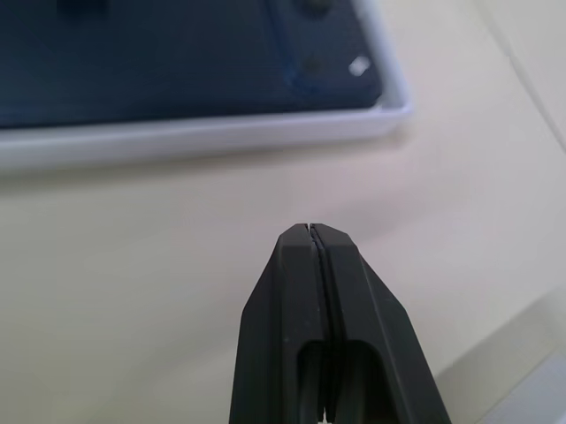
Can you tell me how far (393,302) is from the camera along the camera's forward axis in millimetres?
66

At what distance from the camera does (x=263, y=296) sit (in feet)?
0.224

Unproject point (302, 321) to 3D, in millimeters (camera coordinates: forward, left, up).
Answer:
(60, -4, -19)

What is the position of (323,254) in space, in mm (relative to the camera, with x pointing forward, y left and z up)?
(74, -9, -9)

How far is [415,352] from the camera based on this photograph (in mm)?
59

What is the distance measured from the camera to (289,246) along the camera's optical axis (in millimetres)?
75

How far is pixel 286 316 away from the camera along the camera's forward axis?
0.199 ft

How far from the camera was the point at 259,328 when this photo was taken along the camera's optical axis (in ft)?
0.207

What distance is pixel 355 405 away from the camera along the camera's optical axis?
0.061 metres

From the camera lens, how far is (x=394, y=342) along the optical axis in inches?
2.35

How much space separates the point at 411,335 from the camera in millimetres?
61

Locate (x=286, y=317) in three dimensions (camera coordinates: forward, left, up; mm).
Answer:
(60, -1, -18)
